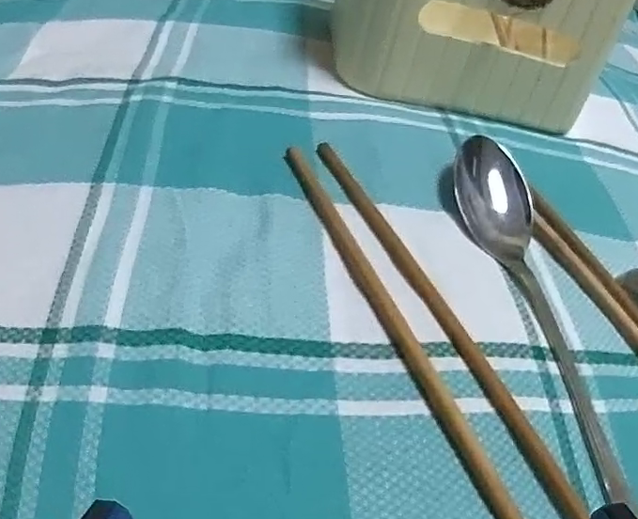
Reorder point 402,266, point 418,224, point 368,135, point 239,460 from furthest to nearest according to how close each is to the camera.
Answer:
point 368,135, point 418,224, point 402,266, point 239,460

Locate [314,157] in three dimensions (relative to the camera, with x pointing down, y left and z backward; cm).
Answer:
(-4.8, 0.2, -26.8)

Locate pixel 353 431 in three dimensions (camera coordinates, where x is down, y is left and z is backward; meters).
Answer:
(0.051, -0.010, -0.169)

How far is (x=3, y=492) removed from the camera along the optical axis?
0.134m

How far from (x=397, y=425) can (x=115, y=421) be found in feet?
0.282

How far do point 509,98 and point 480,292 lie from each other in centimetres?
15.7

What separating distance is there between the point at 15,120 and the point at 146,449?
0.632 ft

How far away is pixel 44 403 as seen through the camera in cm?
15.7

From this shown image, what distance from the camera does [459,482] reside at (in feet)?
0.527

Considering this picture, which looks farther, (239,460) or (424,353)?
(424,353)

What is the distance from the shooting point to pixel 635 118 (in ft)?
1.303

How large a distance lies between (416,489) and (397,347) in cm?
5.3

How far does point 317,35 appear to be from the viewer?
1.228 feet

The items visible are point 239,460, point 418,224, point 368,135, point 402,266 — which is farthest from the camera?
point 368,135

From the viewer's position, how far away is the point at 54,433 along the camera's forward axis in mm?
151

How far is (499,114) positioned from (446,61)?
0.049 meters

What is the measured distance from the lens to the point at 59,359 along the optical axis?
0.169 m

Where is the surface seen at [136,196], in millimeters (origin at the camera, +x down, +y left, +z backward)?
(-27, 74, -229)

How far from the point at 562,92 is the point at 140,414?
0.959 feet

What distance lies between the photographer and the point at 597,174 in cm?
31.6

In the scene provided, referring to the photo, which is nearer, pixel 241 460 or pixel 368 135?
pixel 241 460

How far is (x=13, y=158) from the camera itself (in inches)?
9.31

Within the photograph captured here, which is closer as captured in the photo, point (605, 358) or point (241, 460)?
point (241, 460)
